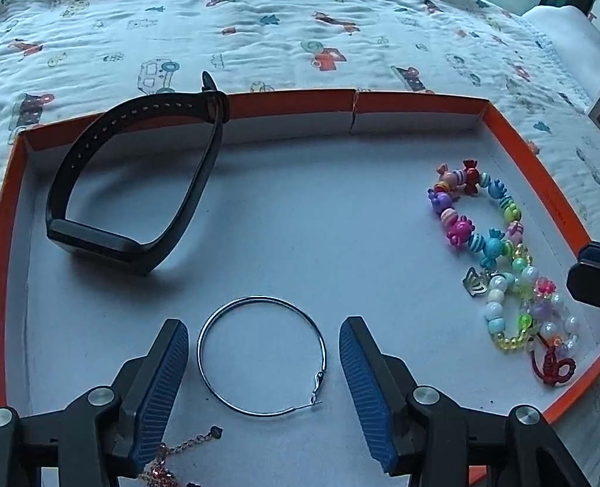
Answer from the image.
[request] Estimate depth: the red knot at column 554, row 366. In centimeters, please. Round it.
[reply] 15 cm
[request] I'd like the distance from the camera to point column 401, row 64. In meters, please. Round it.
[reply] 0.28 m
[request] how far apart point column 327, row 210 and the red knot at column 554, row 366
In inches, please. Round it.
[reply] 6 in
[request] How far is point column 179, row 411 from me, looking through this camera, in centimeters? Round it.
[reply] 11 cm
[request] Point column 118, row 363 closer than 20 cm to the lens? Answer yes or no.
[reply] yes
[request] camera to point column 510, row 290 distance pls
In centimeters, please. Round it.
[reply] 17 cm
